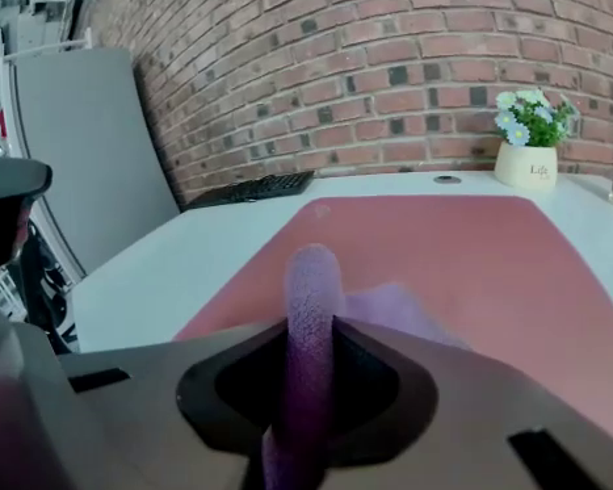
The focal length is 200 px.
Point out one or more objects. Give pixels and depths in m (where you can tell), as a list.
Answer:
- brick wall [418,32]
- cloth [311,309]: 0.096 m

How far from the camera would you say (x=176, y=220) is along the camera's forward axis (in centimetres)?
54.1

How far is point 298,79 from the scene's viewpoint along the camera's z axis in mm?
403

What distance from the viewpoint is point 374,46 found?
29.5 cm

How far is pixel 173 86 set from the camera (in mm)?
539

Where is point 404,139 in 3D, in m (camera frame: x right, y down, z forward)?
(0.237, -0.247, 0.400)

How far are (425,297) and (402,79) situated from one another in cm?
45.6

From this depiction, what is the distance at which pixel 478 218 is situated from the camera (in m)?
0.21

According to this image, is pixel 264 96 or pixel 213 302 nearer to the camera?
pixel 213 302

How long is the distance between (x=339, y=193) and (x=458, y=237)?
0.837 ft

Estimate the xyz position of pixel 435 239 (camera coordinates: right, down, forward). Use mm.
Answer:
(150, -3, 207)

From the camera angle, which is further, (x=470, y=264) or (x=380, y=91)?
(x=380, y=91)

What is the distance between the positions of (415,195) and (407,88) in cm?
26.2

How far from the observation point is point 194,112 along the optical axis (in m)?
0.58

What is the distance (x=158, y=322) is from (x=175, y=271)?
0.365 feet

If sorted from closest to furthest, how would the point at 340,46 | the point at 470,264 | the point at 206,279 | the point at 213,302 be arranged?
the point at 470,264 < the point at 213,302 < the point at 206,279 < the point at 340,46

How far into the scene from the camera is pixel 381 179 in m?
0.42

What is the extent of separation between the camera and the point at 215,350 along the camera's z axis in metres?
0.07
